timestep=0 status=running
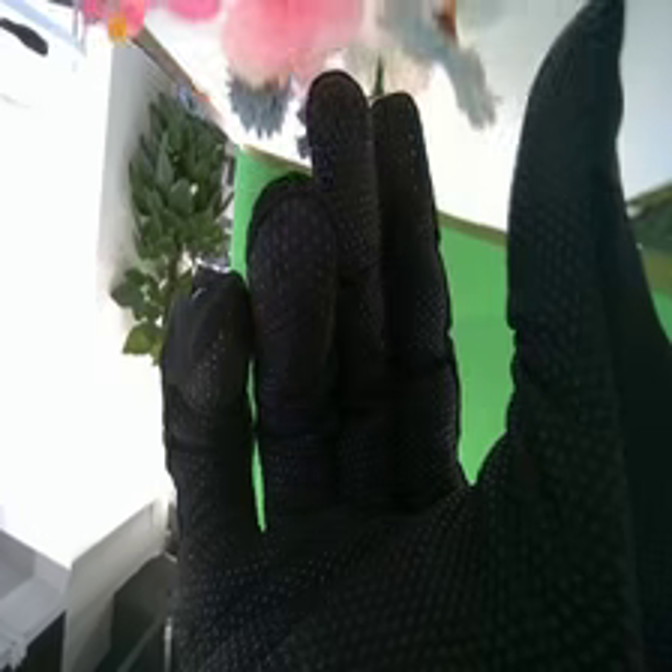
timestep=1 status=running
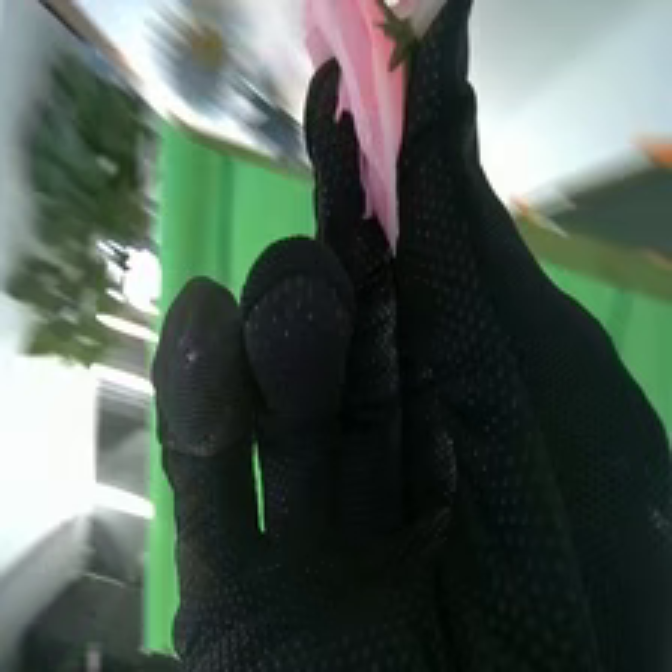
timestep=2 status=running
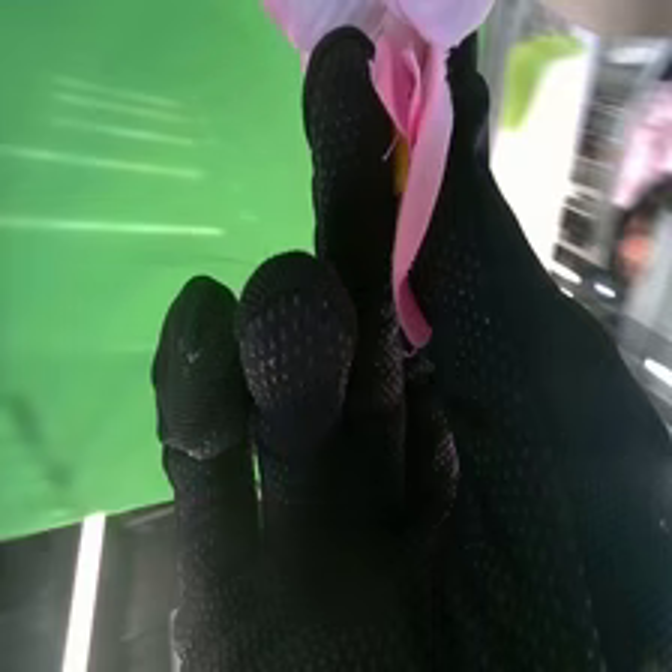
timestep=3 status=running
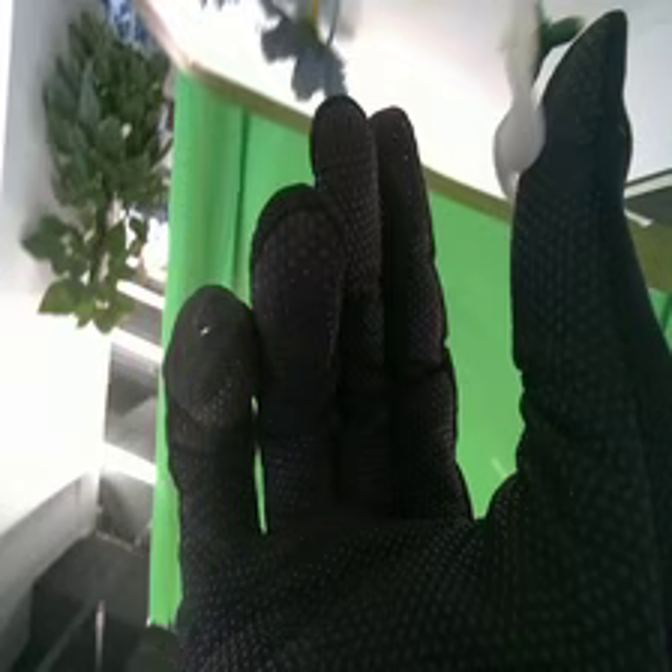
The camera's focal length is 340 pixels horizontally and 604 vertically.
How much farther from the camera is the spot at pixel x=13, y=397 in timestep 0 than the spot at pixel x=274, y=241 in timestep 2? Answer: 1.34 m
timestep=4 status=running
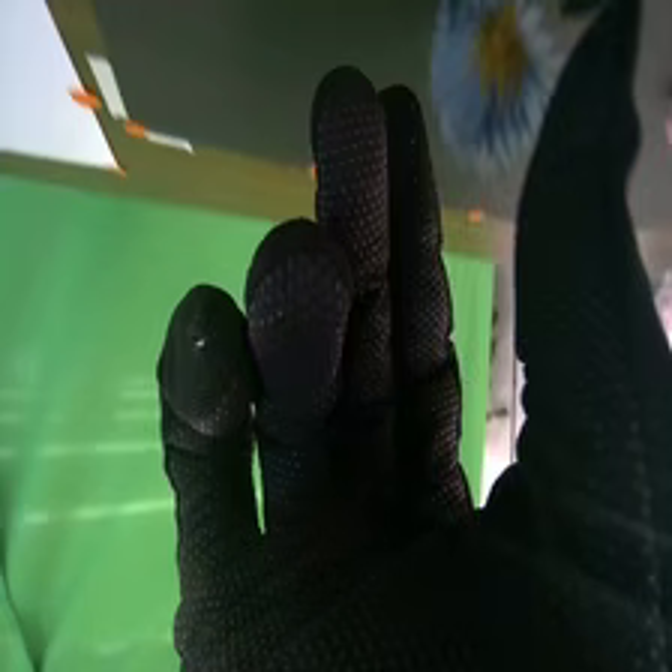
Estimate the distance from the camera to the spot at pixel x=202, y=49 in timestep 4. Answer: 0.14 m
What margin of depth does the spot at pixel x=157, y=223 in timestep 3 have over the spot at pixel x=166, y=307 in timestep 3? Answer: 1.65 m
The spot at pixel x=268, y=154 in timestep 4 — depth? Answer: 0.22 m
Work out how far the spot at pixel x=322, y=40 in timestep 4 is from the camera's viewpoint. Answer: 0.14 m
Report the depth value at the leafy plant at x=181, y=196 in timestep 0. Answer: 2.69 m
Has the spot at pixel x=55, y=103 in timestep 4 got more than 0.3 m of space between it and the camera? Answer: No
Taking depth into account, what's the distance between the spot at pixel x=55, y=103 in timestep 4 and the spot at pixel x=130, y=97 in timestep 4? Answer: 0.04 m
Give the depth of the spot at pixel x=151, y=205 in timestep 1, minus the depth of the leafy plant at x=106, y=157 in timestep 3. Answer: 0.38 m
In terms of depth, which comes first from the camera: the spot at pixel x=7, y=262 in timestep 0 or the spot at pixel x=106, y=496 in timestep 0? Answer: The spot at pixel x=7, y=262 in timestep 0
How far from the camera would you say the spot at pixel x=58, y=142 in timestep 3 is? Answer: 2.36 m
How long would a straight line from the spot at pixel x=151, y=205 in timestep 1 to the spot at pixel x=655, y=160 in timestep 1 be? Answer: 3.18 m
